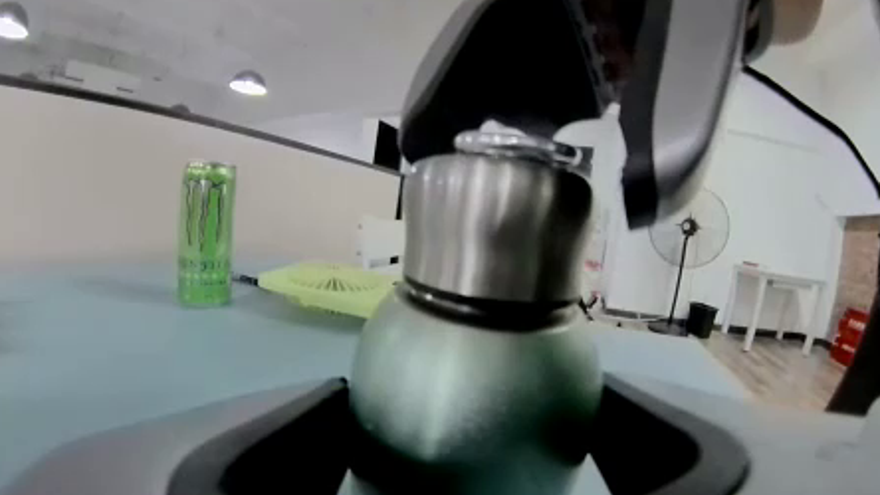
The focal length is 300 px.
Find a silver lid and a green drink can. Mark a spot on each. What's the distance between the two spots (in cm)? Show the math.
Silver lid: at (494, 212), depth ≈ 7.5 cm
Green drink can: at (205, 244), depth ≈ 25.2 cm
Difference across the image ≈ 26.4 cm
Depth difference = 25.2 - 7.5 = 17.7 cm
Total distance = sqrt(difference across the image^2 + depth difference^2) = sqrt(26.4^2 + 17.7^2) = 31.8 cm
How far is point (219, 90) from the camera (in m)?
5.21
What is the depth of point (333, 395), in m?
0.09
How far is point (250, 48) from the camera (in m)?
4.23
